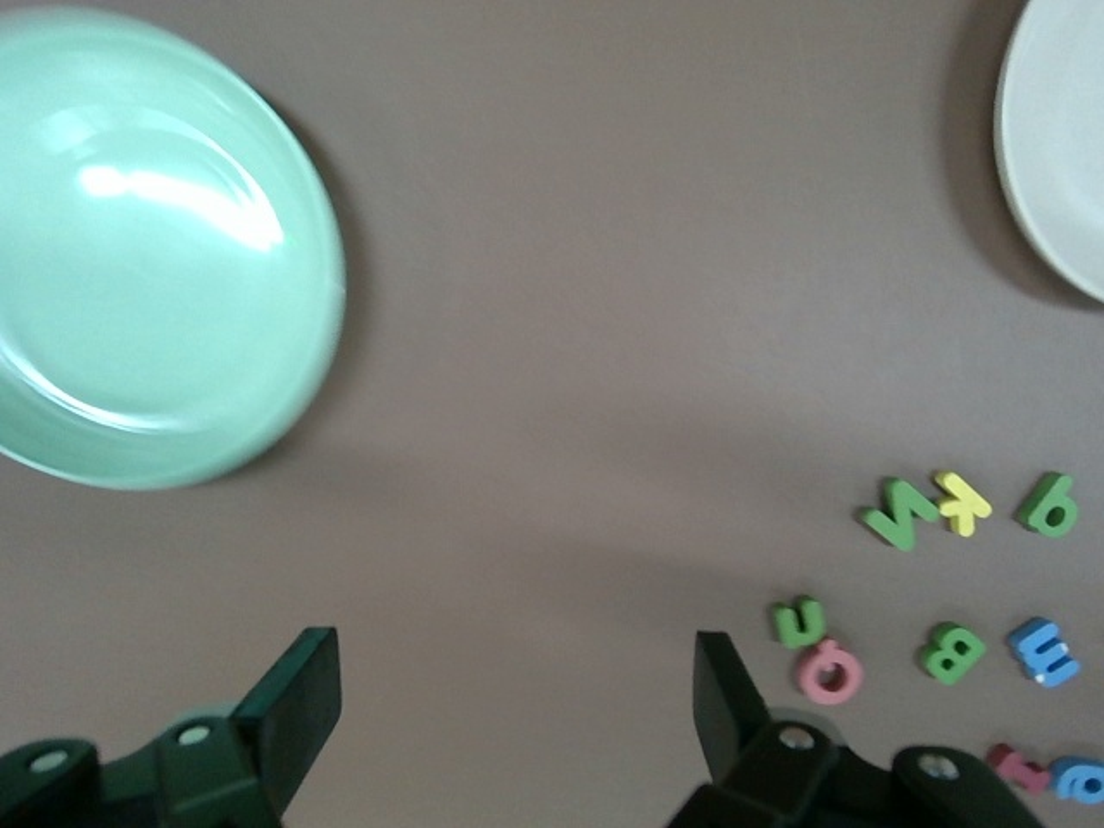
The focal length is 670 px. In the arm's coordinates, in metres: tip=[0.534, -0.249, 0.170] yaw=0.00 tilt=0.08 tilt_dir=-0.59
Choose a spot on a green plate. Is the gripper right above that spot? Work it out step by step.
Green plate: at (175, 266)
Spot straight below the gripper: (513, 494)
Error right in the image: about -0.157 m
Error up in the image: about 0.118 m
Image right, in the arm's axes = (cos(yaw), sin(yaw)) = (cos(0.00), sin(0.00)) = (1.000, 0.000)
Image up, in the arm's axes = (-sin(yaw), cos(yaw)) = (0.000, 1.000)
Move = error right * image right + error up * image up = -0.157 * (1.000, 0.000) + 0.118 * (0.000, 1.000) = (-0.157, 0.118) m
Target = tip + move = (0.534, -0.249) + (-0.157, 0.118) = (0.377, -0.131) m
Distance to move = sqrt((-0.157)^2 + 0.118^2) = 0.196 m
Lined up (within 0.02 m)? 0.196 >= 0.02, so no
